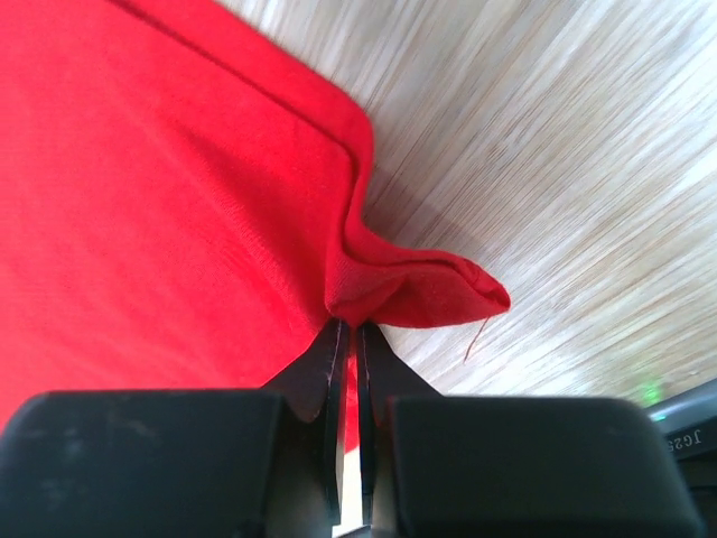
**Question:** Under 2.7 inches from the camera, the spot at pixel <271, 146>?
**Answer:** no

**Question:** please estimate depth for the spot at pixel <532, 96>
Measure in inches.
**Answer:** 4 inches

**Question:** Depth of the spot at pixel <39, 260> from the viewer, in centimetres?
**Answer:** 20 centimetres

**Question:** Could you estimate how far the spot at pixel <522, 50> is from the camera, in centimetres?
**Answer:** 10 centimetres

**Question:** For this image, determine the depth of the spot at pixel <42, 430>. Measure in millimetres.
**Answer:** 32 millimetres

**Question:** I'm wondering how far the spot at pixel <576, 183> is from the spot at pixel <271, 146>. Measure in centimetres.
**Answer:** 8 centimetres

